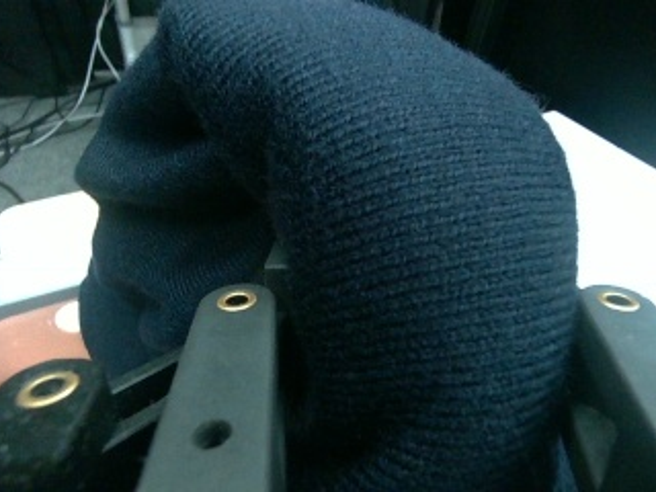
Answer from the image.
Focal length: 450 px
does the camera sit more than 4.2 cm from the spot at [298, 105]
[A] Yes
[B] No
[A]
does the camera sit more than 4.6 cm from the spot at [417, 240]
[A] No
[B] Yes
[B]
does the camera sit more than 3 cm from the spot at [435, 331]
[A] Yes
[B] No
[A]
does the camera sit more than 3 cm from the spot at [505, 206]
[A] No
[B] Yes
[B]
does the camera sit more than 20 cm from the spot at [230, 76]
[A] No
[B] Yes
[A]
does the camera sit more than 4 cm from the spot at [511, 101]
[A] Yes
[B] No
[A]
